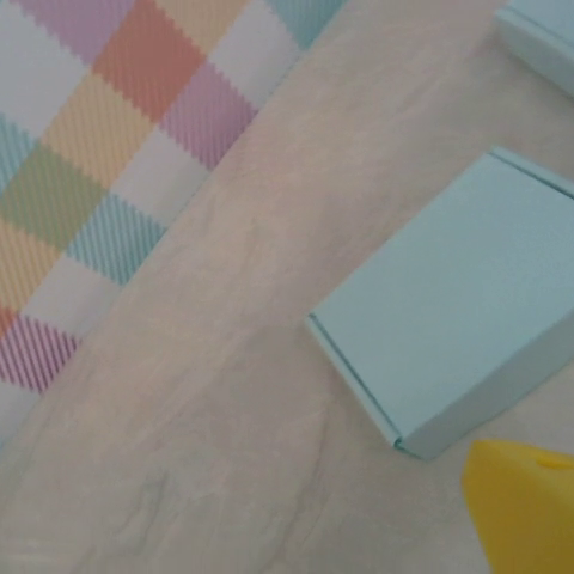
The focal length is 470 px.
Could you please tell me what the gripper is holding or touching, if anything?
The gripper doesn't appear to be holding or touching anything in view.
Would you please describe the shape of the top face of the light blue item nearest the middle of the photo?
Its top face is rectangular.
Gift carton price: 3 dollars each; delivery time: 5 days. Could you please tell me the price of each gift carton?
Each gift carton costs 3 dollars.
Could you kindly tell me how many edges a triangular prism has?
Nine edges
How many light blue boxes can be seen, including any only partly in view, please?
There are two light blue boxes in view.
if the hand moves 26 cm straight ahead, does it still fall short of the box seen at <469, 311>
nope
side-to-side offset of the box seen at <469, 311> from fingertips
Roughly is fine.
right 13 cm
